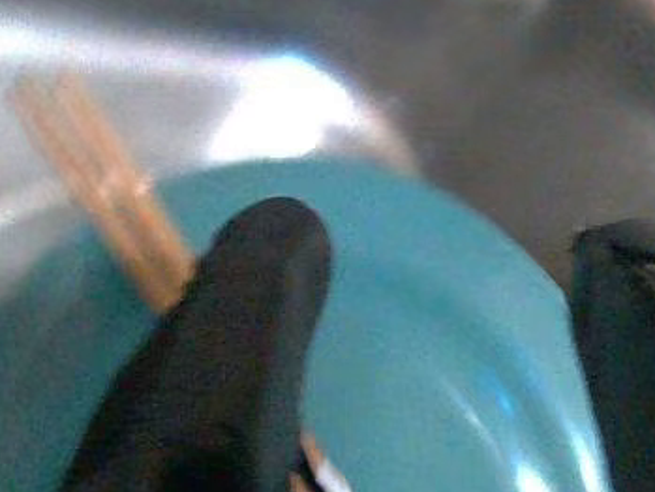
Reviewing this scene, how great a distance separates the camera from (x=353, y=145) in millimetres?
332

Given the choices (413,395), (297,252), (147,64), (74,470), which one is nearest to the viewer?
(74,470)

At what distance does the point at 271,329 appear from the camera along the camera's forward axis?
0.238 feet

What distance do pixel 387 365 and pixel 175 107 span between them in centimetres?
13.8

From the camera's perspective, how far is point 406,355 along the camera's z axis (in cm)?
23.8

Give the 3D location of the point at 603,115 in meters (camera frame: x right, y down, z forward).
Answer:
(0.107, -0.050, 0.284)

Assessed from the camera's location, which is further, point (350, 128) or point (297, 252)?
point (350, 128)

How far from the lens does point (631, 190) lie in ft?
0.904

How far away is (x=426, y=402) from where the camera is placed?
23.5 centimetres

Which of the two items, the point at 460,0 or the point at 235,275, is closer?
the point at 235,275

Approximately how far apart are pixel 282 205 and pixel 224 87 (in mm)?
227

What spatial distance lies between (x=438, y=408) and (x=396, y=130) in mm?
145

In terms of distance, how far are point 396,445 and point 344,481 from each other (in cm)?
2.8

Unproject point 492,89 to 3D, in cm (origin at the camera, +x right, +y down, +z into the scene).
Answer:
(7.0, -6.6, 31.5)

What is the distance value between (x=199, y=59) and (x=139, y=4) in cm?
3.2

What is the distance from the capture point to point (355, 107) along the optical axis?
0.337 m

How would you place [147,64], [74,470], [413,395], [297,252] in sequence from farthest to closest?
[147,64]
[413,395]
[297,252]
[74,470]

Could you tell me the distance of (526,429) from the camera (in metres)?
0.239

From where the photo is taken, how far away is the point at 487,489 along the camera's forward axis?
0.747ft

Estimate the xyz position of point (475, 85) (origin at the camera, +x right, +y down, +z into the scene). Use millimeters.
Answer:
(64, -69, 320)

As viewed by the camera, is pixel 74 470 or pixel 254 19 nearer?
pixel 74 470

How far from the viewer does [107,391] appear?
0.233 feet
